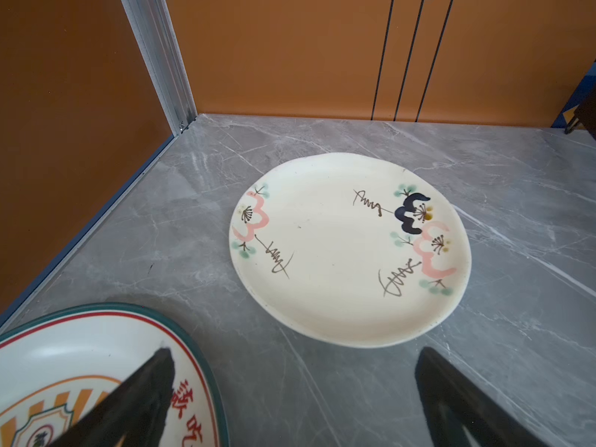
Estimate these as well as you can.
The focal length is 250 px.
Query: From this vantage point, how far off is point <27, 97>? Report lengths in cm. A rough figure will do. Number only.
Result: 23
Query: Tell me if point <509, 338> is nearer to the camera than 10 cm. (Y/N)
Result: N
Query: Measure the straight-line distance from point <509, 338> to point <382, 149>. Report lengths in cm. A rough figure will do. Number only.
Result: 23
